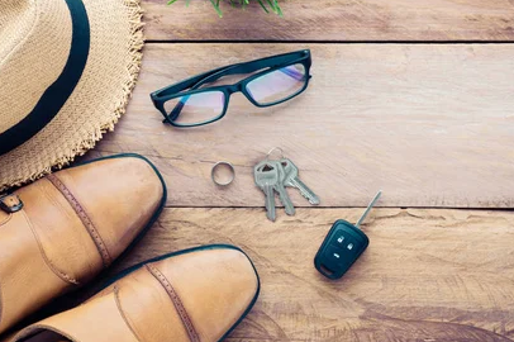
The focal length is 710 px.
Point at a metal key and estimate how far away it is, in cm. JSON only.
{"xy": [267, 185], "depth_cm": 63.8}
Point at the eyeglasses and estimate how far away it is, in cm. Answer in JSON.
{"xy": [217, 94], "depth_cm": 63.2}
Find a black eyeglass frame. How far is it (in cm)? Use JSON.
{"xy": [232, 88], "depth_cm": 62.5}
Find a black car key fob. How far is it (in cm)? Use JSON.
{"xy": [342, 246], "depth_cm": 62.9}
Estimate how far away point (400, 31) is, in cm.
65.0
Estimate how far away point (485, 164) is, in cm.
65.1
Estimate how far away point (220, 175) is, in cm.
64.6
